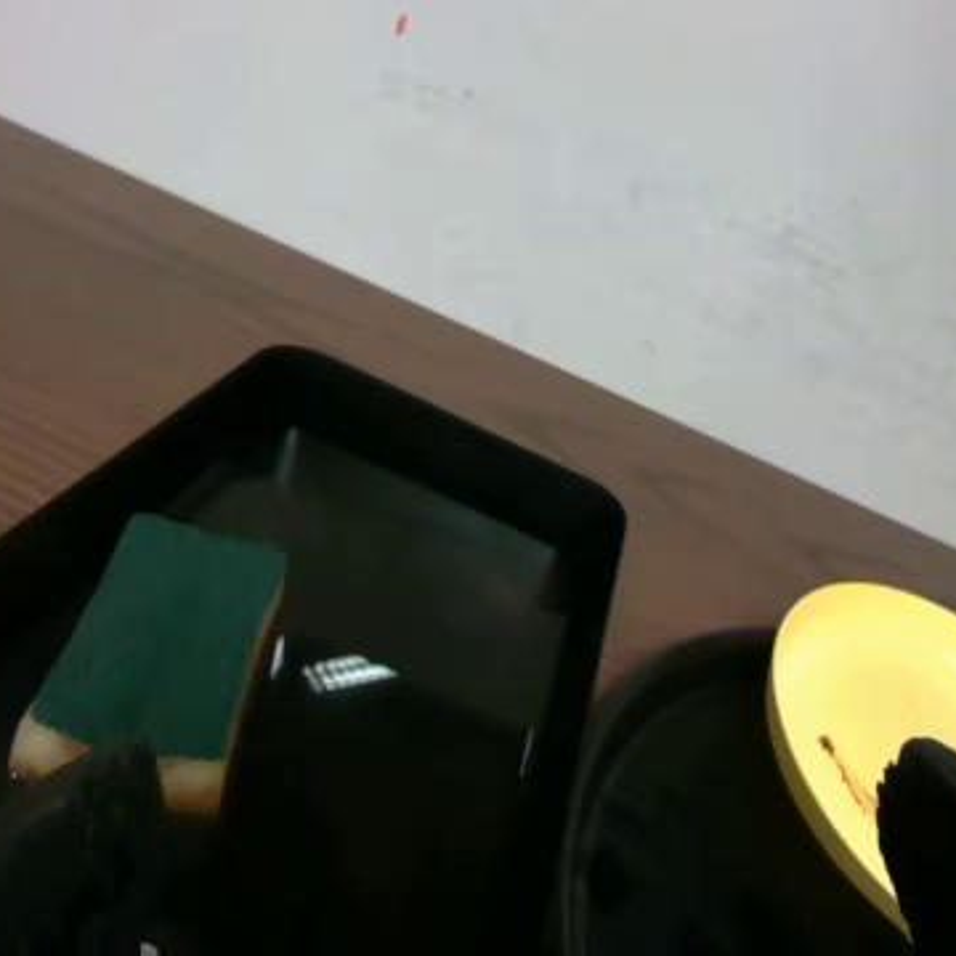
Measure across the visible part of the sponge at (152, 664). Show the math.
True size ≈ 5.1 cm
Opposite edges: (69, 639), (242, 691)
Apparent size = √((242 − 69)² + (691 − 639)²) = 181 px
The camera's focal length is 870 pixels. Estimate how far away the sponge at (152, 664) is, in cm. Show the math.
Depth = focal length × true size ÷ apparent size = 870 × 5.1 ÷ 181 = 24.5 cm
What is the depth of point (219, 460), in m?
0.379
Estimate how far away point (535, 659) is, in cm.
36.1
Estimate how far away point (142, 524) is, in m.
0.289
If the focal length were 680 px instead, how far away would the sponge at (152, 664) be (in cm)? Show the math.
Depth = focal length × true size ÷ apparent size = 680 × 5.1 ÷ 181 = 19.2 cm
